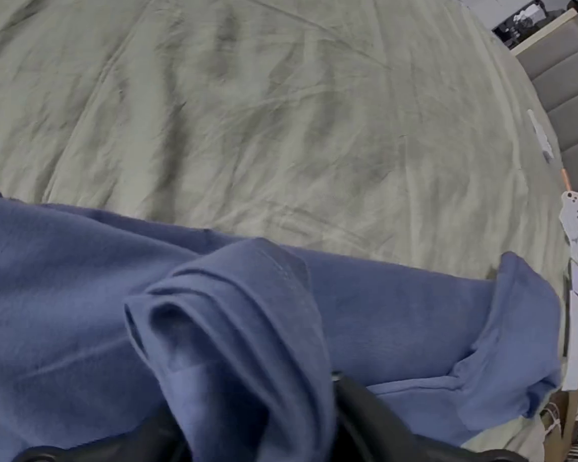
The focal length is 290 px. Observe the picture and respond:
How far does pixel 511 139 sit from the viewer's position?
0.370 m

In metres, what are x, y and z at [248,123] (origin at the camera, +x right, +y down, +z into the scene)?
(-0.022, -0.058, 0.147)

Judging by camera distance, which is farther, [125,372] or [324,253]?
[324,253]

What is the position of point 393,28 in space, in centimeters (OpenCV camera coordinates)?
(12.6, -23.8, 27.1)

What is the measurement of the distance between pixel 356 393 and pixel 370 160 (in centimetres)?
14.7

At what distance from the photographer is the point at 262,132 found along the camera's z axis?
15.0cm

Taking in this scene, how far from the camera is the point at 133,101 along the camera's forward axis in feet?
0.397

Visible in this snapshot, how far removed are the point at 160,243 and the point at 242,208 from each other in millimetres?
45

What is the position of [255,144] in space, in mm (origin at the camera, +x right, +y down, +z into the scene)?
(-17, -46, 146)

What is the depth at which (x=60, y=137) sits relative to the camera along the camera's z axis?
4.00 inches

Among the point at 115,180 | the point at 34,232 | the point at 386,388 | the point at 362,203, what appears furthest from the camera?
the point at 362,203

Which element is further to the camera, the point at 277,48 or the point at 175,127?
the point at 277,48

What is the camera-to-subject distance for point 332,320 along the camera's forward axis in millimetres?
138

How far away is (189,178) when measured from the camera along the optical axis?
0.415 feet

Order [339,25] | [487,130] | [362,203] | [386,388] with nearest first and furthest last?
[386,388], [362,203], [339,25], [487,130]

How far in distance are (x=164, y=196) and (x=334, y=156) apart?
101 millimetres

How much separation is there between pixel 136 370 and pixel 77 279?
41 millimetres

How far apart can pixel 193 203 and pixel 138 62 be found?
0.292 feet

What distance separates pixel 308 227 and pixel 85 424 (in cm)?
13.7

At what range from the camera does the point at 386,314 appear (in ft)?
0.496

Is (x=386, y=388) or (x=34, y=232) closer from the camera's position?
(x=34, y=232)

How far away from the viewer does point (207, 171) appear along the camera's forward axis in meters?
0.131

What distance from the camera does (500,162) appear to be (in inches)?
12.28
